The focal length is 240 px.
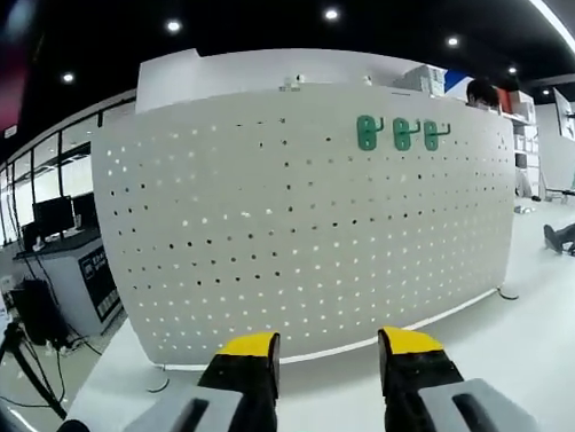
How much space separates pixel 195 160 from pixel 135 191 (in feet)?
0.295

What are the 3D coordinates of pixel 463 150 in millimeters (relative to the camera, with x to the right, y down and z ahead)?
(269, -105, 294)

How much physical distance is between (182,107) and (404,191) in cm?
30.3

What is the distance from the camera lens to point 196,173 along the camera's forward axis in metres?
0.265

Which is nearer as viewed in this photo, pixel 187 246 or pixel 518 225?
pixel 187 246

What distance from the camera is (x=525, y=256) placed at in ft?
1.478

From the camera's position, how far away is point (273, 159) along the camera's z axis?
271 millimetres

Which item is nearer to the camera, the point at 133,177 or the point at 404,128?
the point at 133,177

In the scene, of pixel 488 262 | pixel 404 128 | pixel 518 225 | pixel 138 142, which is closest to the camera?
pixel 138 142

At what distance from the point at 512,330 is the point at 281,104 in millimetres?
499

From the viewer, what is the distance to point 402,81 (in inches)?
100.80

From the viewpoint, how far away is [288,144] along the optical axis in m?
0.270

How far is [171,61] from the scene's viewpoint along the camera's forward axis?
2.133 m

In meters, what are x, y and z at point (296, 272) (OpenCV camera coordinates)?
(0.010, 0.070, 0.299)

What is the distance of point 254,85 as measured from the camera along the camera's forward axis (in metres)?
2.443

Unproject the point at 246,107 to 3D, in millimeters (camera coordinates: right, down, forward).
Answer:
(-50, -124, 257)

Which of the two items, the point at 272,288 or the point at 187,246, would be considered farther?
the point at 272,288

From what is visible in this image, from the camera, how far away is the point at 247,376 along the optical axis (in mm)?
70

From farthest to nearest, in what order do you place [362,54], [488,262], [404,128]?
[362,54] → [488,262] → [404,128]

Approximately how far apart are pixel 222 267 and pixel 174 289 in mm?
78

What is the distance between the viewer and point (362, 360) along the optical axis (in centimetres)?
30.0

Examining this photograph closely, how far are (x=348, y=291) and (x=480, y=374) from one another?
0.771ft

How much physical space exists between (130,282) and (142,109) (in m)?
2.686
